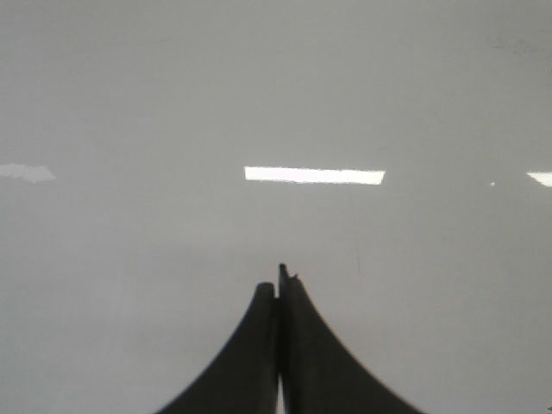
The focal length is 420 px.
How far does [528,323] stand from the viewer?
0.345 meters

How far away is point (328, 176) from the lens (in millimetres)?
350

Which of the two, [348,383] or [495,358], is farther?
[495,358]

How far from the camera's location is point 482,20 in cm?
36.0

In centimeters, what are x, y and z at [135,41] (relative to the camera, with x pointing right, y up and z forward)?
(-11.8, 13.3, 36.6)

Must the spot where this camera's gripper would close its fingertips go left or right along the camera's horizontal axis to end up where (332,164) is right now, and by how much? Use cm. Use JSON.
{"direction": "right", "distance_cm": 4.6}

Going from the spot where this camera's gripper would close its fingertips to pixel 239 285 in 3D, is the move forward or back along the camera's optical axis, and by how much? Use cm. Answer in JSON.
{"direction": "forward", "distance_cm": 23.2}

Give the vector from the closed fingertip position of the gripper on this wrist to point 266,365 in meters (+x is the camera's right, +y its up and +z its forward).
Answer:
(-0.004, 0.002, -0.040)

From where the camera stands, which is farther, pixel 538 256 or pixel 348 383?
pixel 538 256

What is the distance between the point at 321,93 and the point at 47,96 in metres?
0.231

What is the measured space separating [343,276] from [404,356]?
81 mm

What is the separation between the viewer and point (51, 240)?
1.156 ft

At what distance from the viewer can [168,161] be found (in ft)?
1.157

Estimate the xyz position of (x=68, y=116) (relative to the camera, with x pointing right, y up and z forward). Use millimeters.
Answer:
(-172, 67, 359)

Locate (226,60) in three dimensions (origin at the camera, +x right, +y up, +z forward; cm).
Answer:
(-4.0, 11.6, 36.3)

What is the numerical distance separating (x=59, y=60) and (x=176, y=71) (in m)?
0.100

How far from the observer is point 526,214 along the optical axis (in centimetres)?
34.7

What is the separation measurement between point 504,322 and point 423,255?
0.083 metres

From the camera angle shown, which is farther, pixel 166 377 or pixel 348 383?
pixel 166 377

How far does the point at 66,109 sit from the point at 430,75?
30.6 cm

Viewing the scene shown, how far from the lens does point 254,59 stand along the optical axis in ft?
1.187

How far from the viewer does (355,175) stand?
1.148 feet

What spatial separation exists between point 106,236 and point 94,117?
0.100 metres

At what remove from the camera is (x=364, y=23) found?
0.362 m

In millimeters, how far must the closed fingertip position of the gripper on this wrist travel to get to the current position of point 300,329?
30
